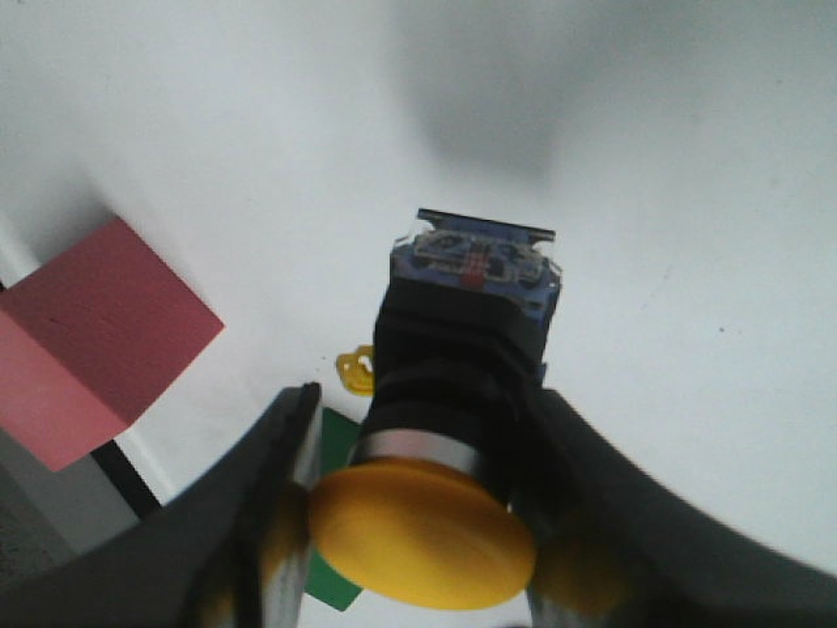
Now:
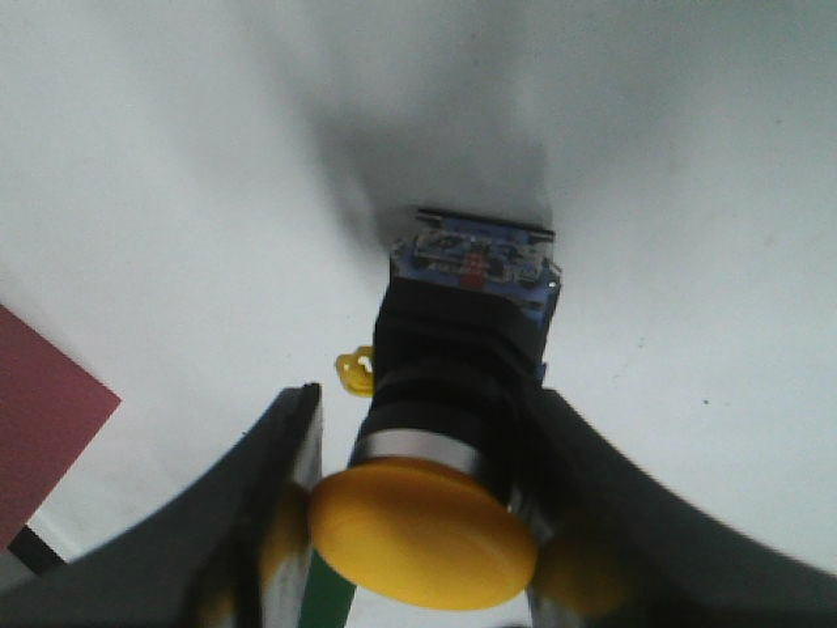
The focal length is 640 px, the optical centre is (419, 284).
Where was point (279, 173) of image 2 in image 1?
[379, 123]
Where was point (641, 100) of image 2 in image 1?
[671, 62]
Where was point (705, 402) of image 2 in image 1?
[721, 330]
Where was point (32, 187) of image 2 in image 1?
[179, 134]
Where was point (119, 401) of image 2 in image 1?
[223, 326]
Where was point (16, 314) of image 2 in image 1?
[148, 246]
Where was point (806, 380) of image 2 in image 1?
[806, 309]
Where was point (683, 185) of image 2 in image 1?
[703, 133]
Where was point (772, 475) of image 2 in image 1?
[779, 402]
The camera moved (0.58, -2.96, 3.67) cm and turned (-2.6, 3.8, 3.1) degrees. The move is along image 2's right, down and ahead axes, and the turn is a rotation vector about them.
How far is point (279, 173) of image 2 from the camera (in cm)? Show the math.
Same point in image 1: (379, 123)
Lens distortion: small
Without the rotation = (379, 123) rotated by (2.6, -3.8, -3.1) degrees = (326, 94)
Disparity in y = 94 − 173 = -79 px
Pixels from centre = 94 − 284 = -190 px
Depth = (focal length × move down − pixels from centre × move ahead) / disparity = (640 × (-2.96) − (-190) × 3.67) / (-79) = (-1894.4 − (-697.3)) / (-79) = -1197.1 / (-79) = 15.2 cm
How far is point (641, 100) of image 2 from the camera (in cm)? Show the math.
Same point in image 1: (671, 62)
Lens distortion: small
Without the rotation = (671, 62) rotated by (2.6, -3.8, -3.1) degrees = (614, 22)
Disparity in y = 22 − 100 = -78 px
Pixels from centre = 22 − 284 = -262 px
Depth = (focal length × move down − pixels from centre × move ahead) / disparity = (640 × (-2.96) − (-262) × 3.67) / (-78) = (-1894.4 − (-961.54)) / (-78) = -932.86 / (-78) = 12.0 cm
